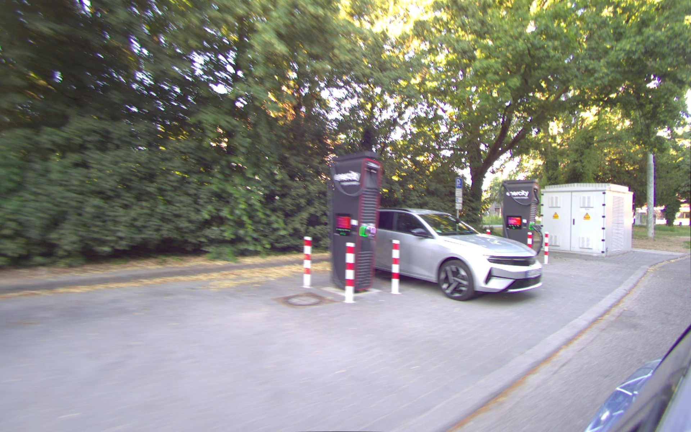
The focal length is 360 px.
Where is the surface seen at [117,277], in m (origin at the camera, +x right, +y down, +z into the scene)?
(-3.98, 1.12, 6.35)

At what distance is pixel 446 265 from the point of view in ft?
20.0

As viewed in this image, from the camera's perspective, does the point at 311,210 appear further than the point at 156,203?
Yes

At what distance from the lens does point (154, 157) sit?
24.5 ft

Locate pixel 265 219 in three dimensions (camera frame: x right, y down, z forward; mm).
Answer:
(-1961, 176, 9312)

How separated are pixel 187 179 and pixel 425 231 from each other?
528 cm

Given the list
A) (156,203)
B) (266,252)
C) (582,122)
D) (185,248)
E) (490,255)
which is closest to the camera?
(490,255)

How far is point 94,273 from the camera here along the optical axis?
256 inches

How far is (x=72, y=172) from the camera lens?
6561mm

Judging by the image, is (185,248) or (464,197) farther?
(464,197)

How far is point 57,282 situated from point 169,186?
8.79 feet

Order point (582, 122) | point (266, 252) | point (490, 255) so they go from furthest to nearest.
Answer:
point (582, 122) > point (266, 252) > point (490, 255)

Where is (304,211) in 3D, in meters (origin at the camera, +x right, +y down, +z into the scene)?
(-1.03, -0.02, 10.09)

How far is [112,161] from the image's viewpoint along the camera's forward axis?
6901 mm

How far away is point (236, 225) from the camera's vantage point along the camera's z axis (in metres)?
9.03

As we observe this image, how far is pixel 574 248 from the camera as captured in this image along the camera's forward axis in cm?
1303

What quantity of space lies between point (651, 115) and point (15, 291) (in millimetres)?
22708

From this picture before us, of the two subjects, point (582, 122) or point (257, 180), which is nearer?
point (257, 180)

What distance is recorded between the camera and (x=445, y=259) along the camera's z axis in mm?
6302

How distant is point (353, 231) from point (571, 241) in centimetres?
1091

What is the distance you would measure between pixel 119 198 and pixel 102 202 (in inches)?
15.0

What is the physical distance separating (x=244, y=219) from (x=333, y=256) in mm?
3708

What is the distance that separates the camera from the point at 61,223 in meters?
6.51
